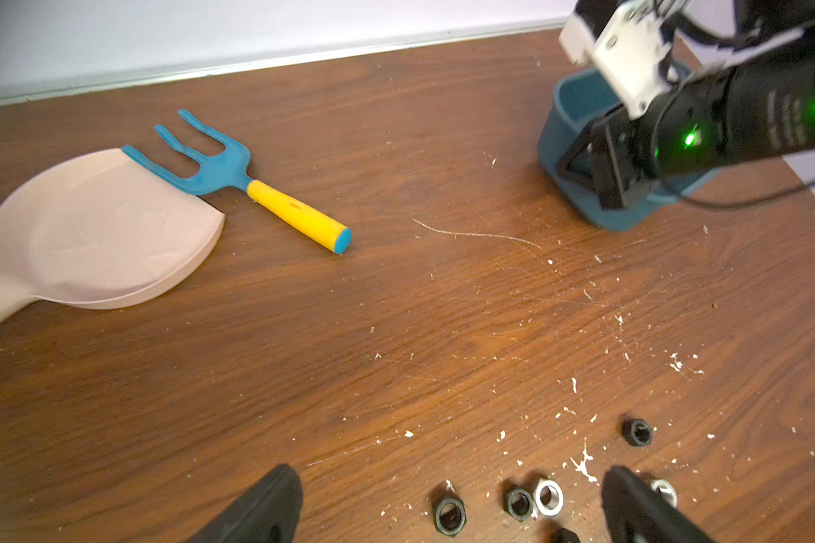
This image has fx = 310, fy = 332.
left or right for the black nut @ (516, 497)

Hmm, right.

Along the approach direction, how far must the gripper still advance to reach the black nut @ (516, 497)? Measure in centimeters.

9.5 centimetres more.

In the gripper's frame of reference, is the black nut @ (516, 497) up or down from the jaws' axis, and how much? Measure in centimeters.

16.3 centimetres down in the wrist view.

